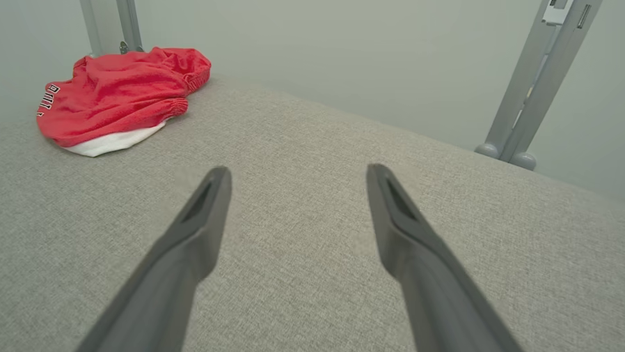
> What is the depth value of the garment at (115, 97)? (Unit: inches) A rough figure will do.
approximately 14 in
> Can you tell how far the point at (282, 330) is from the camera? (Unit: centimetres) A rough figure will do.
approximately 20 cm
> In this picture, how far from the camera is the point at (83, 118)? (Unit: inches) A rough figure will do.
approximately 13 in
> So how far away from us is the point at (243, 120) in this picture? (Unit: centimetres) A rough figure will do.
approximately 39 cm
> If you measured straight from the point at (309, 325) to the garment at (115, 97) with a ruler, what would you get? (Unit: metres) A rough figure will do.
approximately 0.33 m
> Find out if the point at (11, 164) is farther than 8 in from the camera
yes
